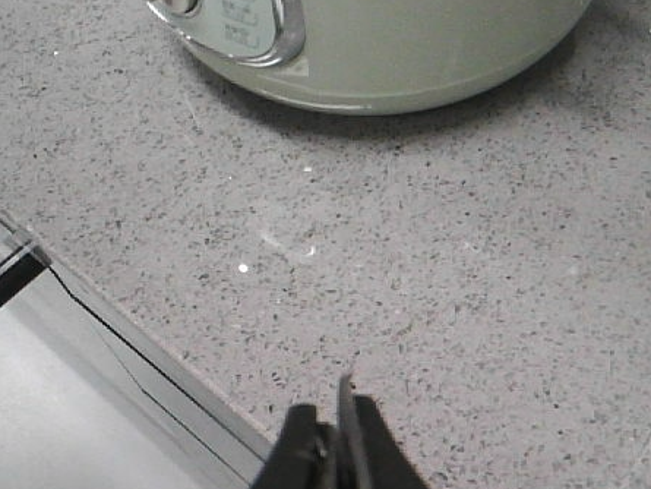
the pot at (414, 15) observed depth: 297 millimeters
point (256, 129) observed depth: 372 millimeters
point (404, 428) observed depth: 285 millimeters
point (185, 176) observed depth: 358 millimeters
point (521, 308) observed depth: 311 millimeters
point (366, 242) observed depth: 333 millimeters
